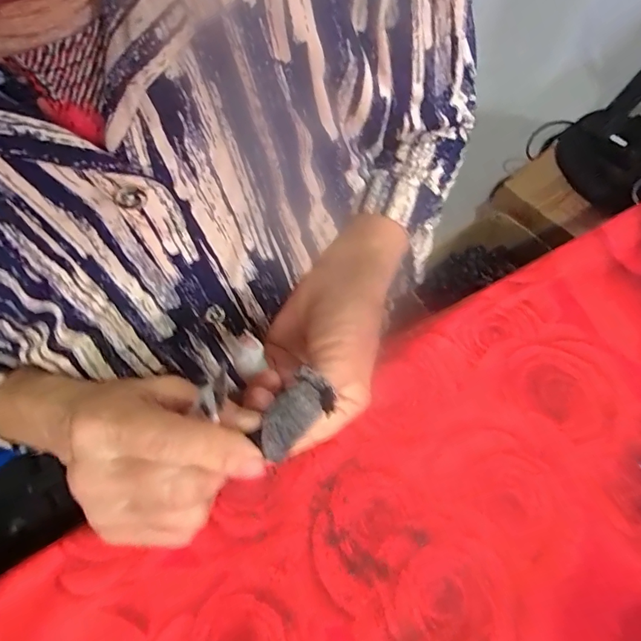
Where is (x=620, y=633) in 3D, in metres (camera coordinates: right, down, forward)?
(0.160, 0.167, 0.222)

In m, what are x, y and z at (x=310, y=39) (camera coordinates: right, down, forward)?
(-0.005, -0.129, 0.191)

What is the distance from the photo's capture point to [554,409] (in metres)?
0.275

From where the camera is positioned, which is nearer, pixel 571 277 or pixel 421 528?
pixel 421 528

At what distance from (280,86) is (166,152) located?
0.217ft

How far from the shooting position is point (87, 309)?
0.214m

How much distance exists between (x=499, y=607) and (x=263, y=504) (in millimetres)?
143

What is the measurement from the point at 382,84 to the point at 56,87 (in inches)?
6.52

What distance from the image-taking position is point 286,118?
0.206 meters

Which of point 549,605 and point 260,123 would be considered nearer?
point 260,123

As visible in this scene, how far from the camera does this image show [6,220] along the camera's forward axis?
0.174m

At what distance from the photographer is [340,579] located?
0.236 meters

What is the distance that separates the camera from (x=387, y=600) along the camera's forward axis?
23.2cm

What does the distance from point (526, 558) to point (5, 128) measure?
31.5cm

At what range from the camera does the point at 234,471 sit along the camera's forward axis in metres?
0.186

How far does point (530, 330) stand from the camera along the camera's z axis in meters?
0.299

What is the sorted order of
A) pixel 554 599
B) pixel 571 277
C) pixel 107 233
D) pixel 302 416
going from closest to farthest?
pixel 107 233, pixel 302 416, pixel 554 599, pixel 571 277

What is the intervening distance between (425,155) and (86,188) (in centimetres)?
22.4

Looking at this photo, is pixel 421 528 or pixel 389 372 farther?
pixel 389 372

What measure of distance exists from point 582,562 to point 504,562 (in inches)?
1.76

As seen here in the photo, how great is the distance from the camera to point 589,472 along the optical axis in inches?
10.22

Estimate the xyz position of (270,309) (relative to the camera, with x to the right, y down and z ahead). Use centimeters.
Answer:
(-3.2, -0.7, 26.5)

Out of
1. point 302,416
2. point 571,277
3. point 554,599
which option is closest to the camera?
point 302,416
